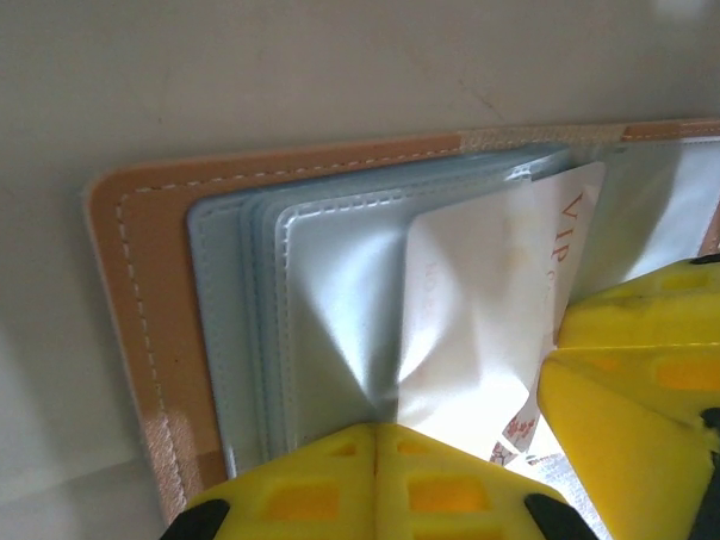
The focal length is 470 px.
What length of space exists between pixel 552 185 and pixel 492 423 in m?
0.057

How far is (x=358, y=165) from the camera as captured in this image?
0.240ft

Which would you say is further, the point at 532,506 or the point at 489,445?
the point at 489,445

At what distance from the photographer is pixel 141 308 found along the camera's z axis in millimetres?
64

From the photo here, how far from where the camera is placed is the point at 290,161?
0.067m

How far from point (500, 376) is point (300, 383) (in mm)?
48

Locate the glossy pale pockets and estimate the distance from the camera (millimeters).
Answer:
(334,287), 71 millimeters

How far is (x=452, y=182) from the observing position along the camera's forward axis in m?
0.074

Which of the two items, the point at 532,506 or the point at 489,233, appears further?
the point at 489,233

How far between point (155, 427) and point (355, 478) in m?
0.033

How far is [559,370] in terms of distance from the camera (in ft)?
0.299

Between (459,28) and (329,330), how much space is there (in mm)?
53

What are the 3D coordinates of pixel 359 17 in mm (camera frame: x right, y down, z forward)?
(0, -36, 67)

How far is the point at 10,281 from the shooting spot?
0.200 feet

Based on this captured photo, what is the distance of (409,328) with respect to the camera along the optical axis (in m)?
0.081

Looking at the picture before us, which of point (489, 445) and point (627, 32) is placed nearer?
point (627, 32)

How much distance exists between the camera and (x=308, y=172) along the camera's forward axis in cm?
6.9

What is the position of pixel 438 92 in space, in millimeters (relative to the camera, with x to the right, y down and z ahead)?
(13, -30, 78)
